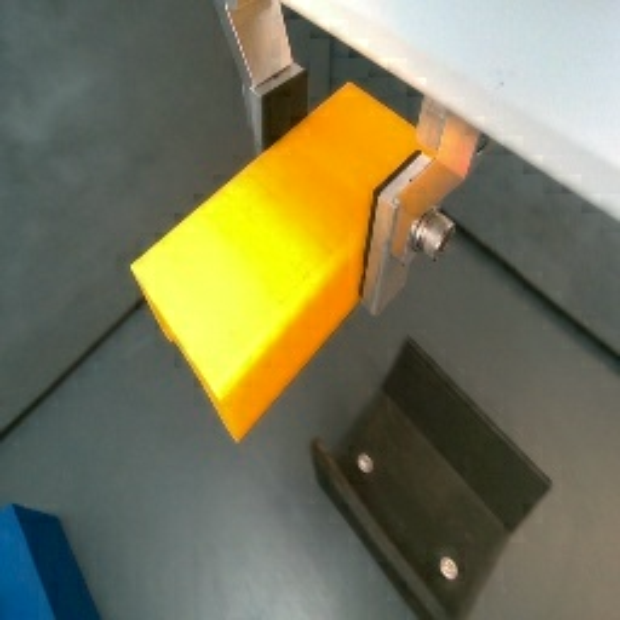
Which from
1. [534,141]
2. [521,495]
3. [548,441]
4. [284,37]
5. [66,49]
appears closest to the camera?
[534,141]

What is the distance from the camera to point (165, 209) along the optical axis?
0.37m

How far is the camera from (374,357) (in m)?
0.33

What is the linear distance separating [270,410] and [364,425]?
79mm

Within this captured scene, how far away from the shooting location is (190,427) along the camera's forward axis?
321mm

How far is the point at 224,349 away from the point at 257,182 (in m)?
0.05

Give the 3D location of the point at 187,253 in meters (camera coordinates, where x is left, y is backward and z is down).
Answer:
(0.037, -0.122, -0.014)

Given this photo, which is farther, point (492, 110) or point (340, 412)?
point (340, 412)

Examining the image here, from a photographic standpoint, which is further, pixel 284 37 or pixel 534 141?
pixel 284 37

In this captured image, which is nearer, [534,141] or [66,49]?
[534,141]

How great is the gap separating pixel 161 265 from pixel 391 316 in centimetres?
25.8

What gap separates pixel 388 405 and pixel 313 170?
20.4cm

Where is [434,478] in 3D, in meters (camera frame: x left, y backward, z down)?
(-0.099, -0.282, 0.093)

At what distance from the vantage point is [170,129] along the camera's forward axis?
36.2cm

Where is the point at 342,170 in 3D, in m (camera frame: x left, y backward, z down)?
(-0.014, -0.137, -0.038)

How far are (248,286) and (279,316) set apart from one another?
0.01 metres

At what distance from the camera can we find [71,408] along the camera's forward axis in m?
0.34

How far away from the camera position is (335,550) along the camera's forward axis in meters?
0.28

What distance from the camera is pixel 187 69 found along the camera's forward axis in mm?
363

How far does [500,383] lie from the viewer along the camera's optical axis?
1.025 feet

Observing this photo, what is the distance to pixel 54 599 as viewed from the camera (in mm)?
240

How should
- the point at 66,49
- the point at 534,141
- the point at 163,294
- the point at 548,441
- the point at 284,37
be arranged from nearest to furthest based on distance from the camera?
the point at 534,141 < the point at 163,294 < the point at 284,37 < the point at 548,441 < the point at 66,49

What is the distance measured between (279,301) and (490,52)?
70mm
